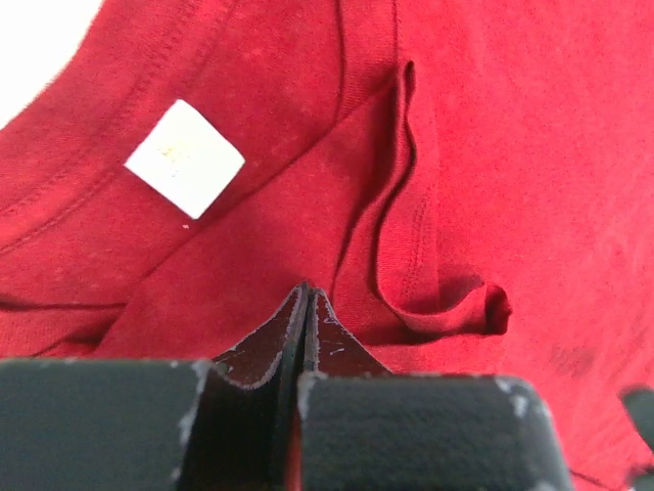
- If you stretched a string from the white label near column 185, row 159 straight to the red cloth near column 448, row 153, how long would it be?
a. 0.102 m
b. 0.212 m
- a.
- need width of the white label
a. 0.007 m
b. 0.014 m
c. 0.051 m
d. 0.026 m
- d.
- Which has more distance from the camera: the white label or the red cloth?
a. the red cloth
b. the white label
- a.
